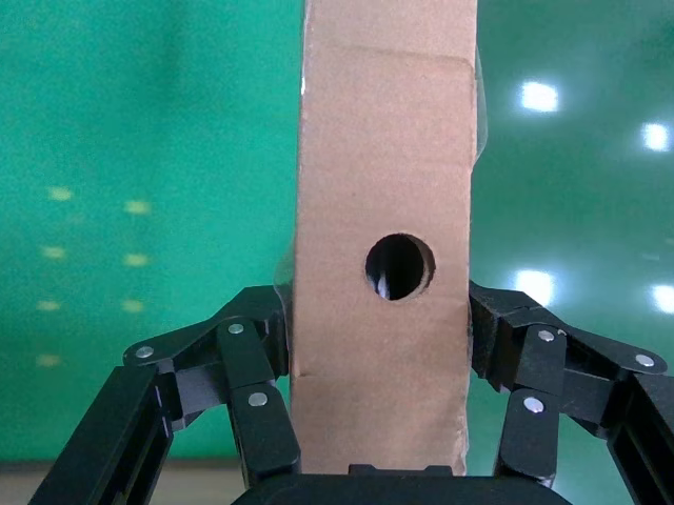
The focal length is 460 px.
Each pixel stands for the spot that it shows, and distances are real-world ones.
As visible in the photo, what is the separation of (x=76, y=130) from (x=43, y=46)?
10.3 centimetres

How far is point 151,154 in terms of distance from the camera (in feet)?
1.797

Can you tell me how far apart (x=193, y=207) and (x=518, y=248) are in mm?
469

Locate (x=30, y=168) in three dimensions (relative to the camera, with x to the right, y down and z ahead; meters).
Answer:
(-0.331, -0.090, 0.502)

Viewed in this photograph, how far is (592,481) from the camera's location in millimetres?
670

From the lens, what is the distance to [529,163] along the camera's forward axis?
71.9 cm

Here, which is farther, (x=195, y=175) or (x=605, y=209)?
(x=605, y=209)

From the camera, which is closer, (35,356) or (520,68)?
(35,356)

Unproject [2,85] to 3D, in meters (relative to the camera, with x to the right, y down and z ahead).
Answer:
(-0.363, -0.181, 0.507)

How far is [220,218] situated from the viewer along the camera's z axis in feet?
1.841

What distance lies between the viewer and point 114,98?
1.785 feet

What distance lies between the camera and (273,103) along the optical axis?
60.3 centimetres

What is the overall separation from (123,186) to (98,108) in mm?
96

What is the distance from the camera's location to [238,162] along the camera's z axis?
0.577 meters

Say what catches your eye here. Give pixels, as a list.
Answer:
- cardboard box (387, 188)

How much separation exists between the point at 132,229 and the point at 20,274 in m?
0.116

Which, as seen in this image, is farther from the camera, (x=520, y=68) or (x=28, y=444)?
(x=520, y=68)

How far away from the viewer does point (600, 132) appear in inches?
30.29
